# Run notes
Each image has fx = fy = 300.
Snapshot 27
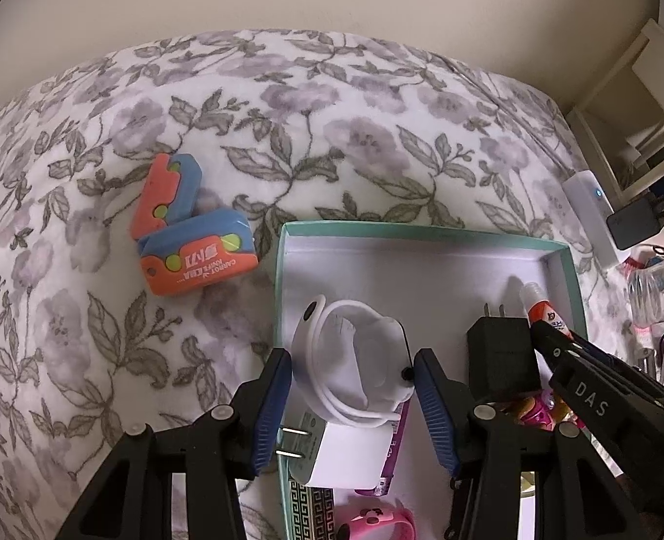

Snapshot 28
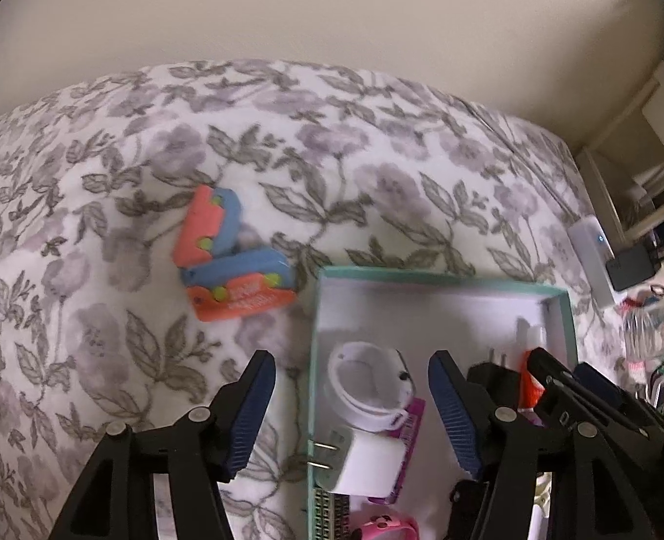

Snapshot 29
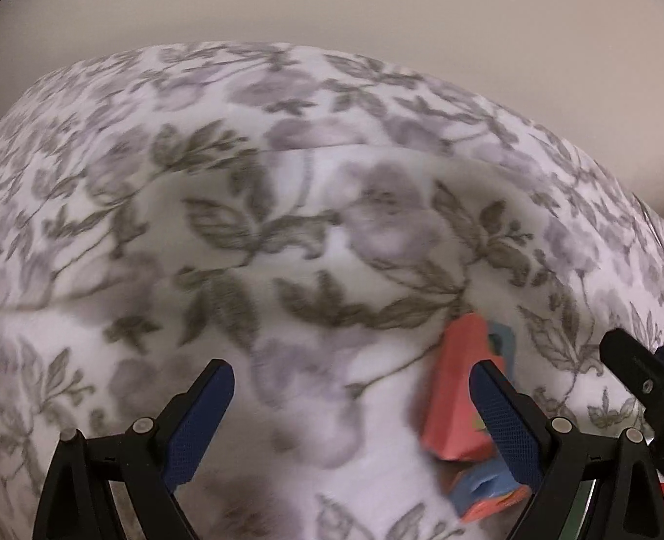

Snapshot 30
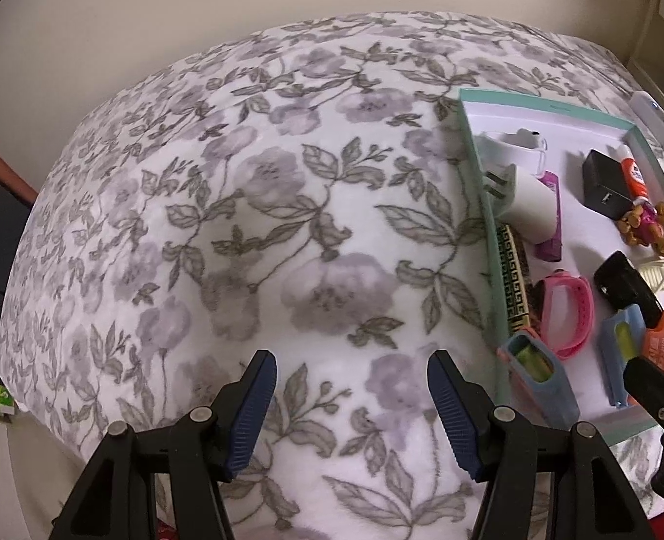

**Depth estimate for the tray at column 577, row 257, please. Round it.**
Close to 0.17 m.

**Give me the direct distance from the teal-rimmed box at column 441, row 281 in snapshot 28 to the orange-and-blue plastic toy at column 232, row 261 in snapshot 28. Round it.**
Approximately 0.15 m.

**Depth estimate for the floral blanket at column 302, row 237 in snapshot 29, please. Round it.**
I'd say 0.16 m.

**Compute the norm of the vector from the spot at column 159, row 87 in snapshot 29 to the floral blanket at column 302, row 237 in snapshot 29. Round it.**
About 0.23 m.

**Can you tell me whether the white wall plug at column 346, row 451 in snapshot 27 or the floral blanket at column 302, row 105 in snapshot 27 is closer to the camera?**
The white wall plug, by the look of it.

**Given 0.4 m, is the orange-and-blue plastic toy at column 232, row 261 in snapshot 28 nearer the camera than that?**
Yes.

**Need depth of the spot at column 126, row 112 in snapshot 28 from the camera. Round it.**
Somewhere near 0.27 m.

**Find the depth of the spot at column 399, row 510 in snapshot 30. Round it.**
0.14 m.

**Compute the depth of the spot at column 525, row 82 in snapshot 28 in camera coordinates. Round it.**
Maybe 0.33 m.

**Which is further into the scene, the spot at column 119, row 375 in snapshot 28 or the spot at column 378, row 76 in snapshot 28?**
I think the spot at column 378, row 76 in snapshot 28.

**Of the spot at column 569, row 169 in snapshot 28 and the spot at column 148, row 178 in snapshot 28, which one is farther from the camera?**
The spot at column 569, row 169 in snapshot 28 is farther.

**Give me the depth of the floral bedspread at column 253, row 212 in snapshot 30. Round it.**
0.25 m, roughly.

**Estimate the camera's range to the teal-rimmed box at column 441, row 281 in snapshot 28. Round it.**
Estimated at 0.21 m.

